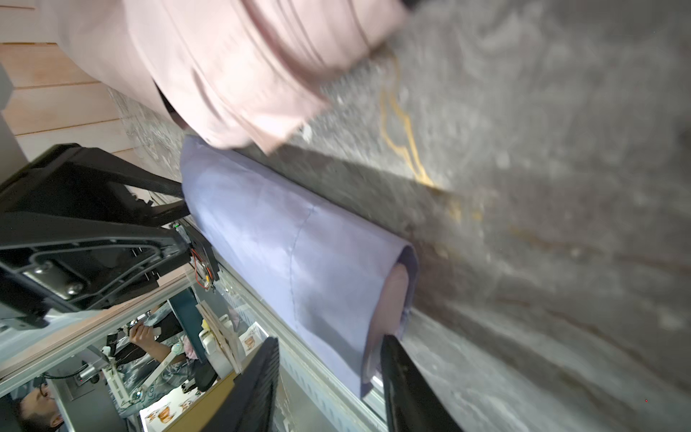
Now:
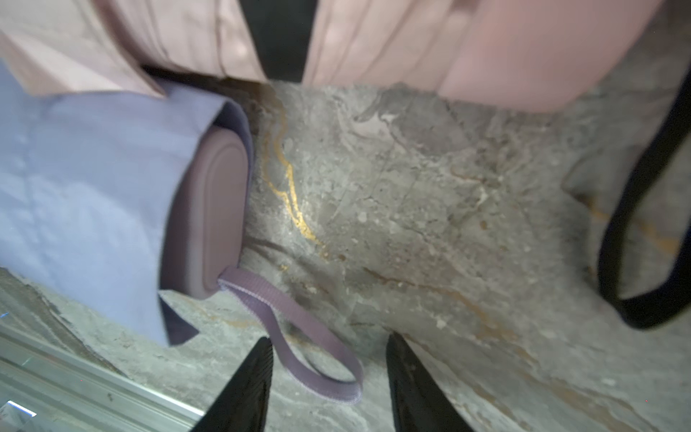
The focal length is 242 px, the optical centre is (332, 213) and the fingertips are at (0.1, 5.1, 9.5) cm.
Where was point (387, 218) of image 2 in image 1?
[543, 157]
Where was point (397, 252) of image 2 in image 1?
[566, 205]
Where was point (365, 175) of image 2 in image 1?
[502, 104]
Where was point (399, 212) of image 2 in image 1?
[565, 145]
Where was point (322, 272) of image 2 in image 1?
[453, 233]
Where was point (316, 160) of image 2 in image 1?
[436, 103]
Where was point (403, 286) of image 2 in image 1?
[580, 253]
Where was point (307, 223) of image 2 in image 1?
[431, 178]
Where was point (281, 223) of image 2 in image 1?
[404, 180]
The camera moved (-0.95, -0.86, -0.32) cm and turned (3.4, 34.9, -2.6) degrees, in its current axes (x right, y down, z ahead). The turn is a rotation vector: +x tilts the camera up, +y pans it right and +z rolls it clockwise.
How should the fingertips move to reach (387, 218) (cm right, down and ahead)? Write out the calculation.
Match in image 1: (543, 157)
Lens distortion: small, but non-square pixels can throw off triangulation
Depth ≈ 8.0 cm
Right of the camera = (x − centre x) × depth / focal length = (387 − 332) × 8.0 / 242 = 1.8 cm
Down from the camera = (y − centre y) × depth / focal length = (218 − 213) × 8.0 / 242 = 0.2 cm
Offset = (right, down, depth) − fingertips = (1.8, 0.2, 8.0) − (0.1, 5.1, 9.5) = (1.7, -4.9, -1.5) cm
Is that point where the fingertips would close? no
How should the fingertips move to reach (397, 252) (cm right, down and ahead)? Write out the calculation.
Match in image 1: (566, 205)
Lens distortion: small, but non-square pixels can throw off triangulation
Depth ≈ 8.3 cm
Right of the camera = (x − centre x) × depth / focal length = (397 − 332) × 8.3 / 242 = 2.2 cm
Down from the camera = (y − centre y) × depth / focal length = (252 − 213) × 8.3 / 242 = 1.3 cm
Offset = (right, down, depth) − fingertips = (2.2, 1.3, 8.3) − (0.1, 5.1, 9.5) = (2.1, -3.8, -1.2) cm
Is that point where the fingertips would close? no
